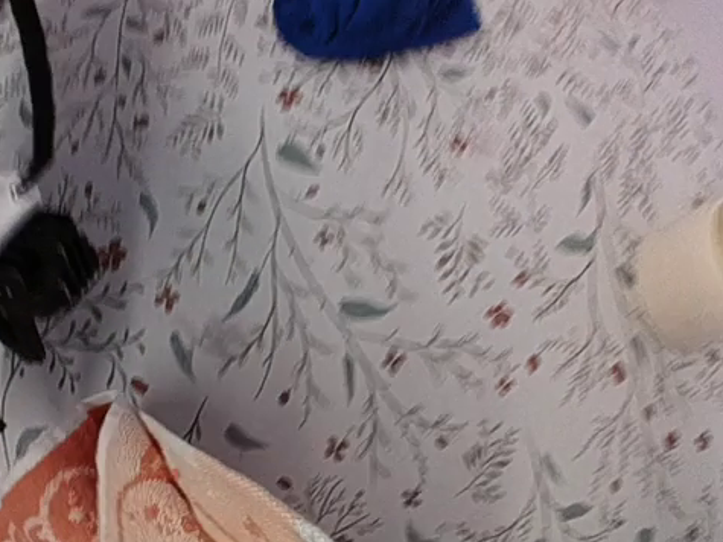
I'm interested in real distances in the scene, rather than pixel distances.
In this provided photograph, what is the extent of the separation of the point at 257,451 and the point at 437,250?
169mm

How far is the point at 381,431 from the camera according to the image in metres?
0.294

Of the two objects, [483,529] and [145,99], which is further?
[145,99]

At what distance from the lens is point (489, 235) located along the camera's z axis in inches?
13.81

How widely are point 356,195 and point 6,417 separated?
263 mm

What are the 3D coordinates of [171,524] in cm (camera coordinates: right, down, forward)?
(-6.8, 9.2, 16.5)

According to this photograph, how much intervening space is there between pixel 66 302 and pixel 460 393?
0.235 meters

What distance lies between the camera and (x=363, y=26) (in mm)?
340

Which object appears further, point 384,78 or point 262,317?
point 384,78

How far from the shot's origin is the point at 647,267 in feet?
1.155

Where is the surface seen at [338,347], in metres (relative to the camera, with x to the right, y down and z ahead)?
(-0.013, 0.045, 0.305)

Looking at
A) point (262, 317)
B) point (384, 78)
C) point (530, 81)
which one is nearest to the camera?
point (262, 317)

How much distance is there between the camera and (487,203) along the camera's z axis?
1.176 feet

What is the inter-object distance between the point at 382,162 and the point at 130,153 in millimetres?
171

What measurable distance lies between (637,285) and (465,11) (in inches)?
10.13

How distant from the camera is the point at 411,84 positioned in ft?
1.244

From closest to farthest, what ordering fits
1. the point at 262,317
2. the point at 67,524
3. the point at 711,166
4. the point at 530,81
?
the point at 67,524 → the point at 262,317 → the point at 530,81 → the point at 711,166

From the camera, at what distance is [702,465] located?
33.4cm

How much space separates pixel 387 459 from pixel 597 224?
239mm

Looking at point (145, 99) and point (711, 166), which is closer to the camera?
point (145, 99)

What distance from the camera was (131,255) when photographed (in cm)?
29.6

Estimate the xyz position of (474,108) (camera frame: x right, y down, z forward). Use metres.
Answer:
(0.088, -0.125, 0.384)

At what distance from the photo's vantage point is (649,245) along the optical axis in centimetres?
35.8
